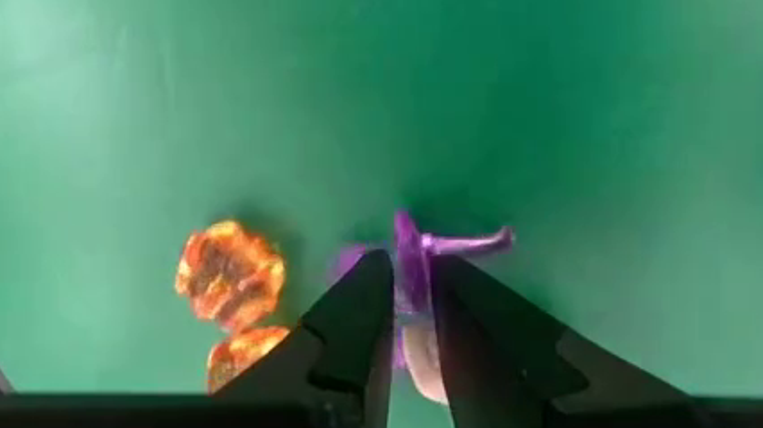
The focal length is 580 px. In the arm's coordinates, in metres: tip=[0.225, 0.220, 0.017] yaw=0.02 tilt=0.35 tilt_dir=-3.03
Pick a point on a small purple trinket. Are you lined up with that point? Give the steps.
Small purple trinket: at (412, 251)
Going straight down, the gripper lands at: (418, 276)
Error right in the picture ~ 0.000 m
Error up in the picture ~ 0.008 m
Picture right, in the arm's axes = (cos(yaw), sin(yaw)) = (cos(0.02), sin(0.02)) = (1.000, 0.020)
Picture up, in the arm's axes = (-sin(yaw), cos(yaw)) = (-0.020, 1.000)
Move = error right * picture right + error up * picture up = 0.000 * (1.000, 0.020) + 0.008 * (-0.020, 1.000) = (0.000, 0.008) m
New position = tip + move = (0.225, 0.220) + (0.000, 0.008) = (0.225, 0.228) m
Distance to move = sqrt(0.000**2 + 0.008**2) = 0.008 m
Lined up (within 0.02 m)? 0.008 < 0.02, so yes
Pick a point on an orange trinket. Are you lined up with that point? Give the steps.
Orange trinket: at (226, 271)
Going straight down, the gripper lands at: (418, 276)
Error right in the picture ~ -0.035 m
Error up in the picture ~ 0.000 m
Picture right, in the arm's axes = (cos(yaw), sin(yaw)) = (cos(0.02), sin(0.02)) = (1.000, 0.020)
Picture up, in the arm's axes = (-sin(yaw), cos(yaw)) = (-0.020, 1.000)
Move = error right * picture right + error up * picture up = -0.035 * (1.000, 0.020) + 0.000 * (-0.020, 1.000) = (-0.035, -0.001) m
New position = tip + move = (0.225, 0.220) + (-0.035, -0.001) = (0.190, 0.219) m
Distance to move = sqrt((-0.035)**2 + (-0.001)**2) = 0.035 m
Lined up (within 0.02 m)? 0.035 >= 0.02, so no
